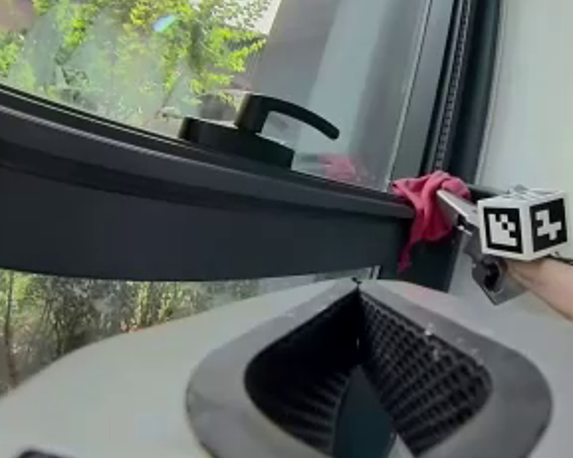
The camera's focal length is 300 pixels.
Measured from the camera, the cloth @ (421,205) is 422 millimeters away.
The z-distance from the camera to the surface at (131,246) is 208 millimeters.
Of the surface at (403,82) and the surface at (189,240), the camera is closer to the surface at (189,240).
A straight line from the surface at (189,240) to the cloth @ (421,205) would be 333 millimeters long.
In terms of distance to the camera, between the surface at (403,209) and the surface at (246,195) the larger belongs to the surface at (403,209).
